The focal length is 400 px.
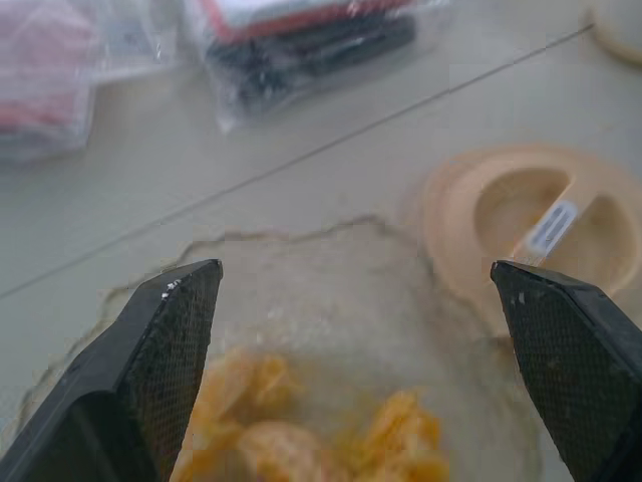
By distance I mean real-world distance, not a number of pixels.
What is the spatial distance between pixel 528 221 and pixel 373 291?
0.313 feet

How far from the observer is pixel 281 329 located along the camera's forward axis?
8.74 inches

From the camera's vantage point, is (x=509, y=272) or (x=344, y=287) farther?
(x=344, y=287)

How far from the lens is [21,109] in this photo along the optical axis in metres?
0.270

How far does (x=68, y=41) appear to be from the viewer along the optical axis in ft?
0.988

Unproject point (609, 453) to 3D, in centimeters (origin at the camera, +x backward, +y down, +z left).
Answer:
(-6.0, 3.3, -4.6)

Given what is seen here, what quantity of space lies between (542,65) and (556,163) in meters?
0.144

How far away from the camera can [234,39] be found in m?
0.285

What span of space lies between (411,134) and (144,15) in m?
0.254

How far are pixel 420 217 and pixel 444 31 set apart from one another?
0.731 feet

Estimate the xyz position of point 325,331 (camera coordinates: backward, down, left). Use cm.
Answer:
(-21.9, 5.0, -0.4)

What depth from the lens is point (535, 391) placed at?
0.082 meters

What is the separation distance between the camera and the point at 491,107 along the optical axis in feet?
1.013

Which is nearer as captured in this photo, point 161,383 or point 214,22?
point 161,383

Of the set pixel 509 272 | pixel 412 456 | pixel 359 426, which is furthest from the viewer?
pixel 359 426

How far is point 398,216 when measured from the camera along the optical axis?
25.7 centimetres

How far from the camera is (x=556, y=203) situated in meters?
0.214
